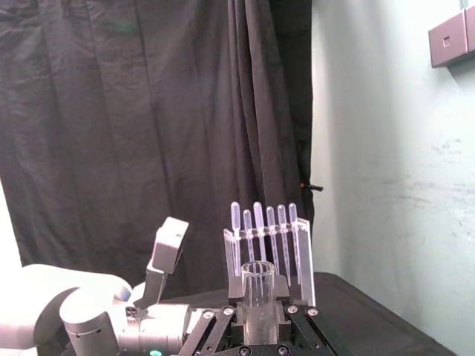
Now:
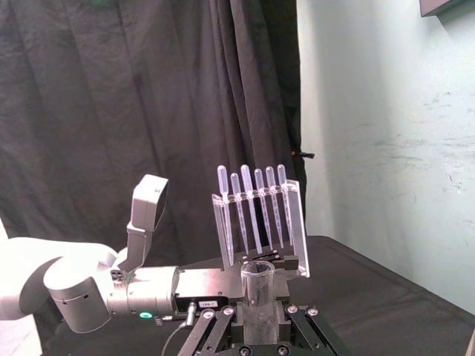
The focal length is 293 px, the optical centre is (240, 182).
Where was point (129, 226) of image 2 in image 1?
[149, 266]
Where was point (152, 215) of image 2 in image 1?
[172, 259]
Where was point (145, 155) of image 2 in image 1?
[156, 179]
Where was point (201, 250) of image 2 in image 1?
[205, 277]
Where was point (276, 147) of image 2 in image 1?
[286, 181]
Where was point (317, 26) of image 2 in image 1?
[330, 65]
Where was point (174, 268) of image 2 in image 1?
[186, 307]
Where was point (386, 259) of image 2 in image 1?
[393, 299]
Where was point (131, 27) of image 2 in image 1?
[153, 58]
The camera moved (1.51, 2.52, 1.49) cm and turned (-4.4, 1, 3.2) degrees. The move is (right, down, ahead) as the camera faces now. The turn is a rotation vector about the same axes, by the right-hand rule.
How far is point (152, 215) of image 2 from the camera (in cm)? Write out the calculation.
Same point in image 1: (172, 259)
Lens distortion: small
Without the rotation = (172, 259) rotated by (4.4, -1, -3.2) degrees = (172, 239)
Shift in y = 239 - 215 = 24 px
Pixels from centre = 239 - 182 = 57 px
Depth = (focal length * move down - pixels from centre * move ahead) / shift = (293 * 2.52 - 57 * 1.49) / 24 = (738.36 - 84.93) / 24 = 653.43 / 24 = 27.2 cm
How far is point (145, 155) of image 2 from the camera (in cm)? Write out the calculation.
Same point in image 1: (156, 179)
Lens distortion: small
Without the rotation = (156, 179) rotated by (4.4, -1, -3.2) degrees = (149, 161)
Shift in y = 161 - 155 = 6 px, too small to triangulate
Depth by eye ≈ 117.9 cm
